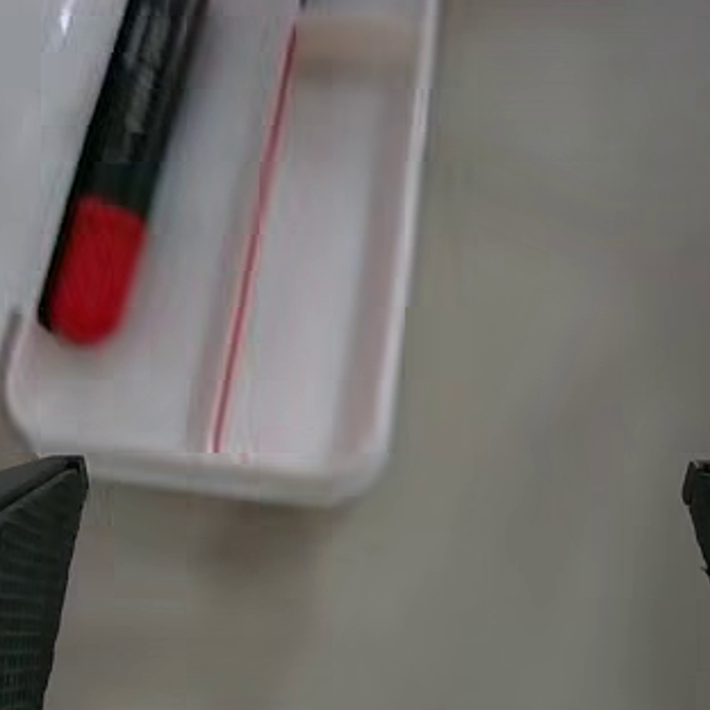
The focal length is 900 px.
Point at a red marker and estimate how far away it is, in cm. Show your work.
Pixel: (124, 144)
Endpoints: (90, 130), (164, 151)
Size in pixels = √((164 − 90)² + (151 − 130)²) = 77 px
True size ≈ 1.9 cm
Depth = focal length × true size ÷ size in pixels = 900 × 1.9 ÷ 77 = 22.2 cm
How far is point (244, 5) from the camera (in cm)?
25.3
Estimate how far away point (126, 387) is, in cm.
21.2
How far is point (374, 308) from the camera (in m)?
0.217
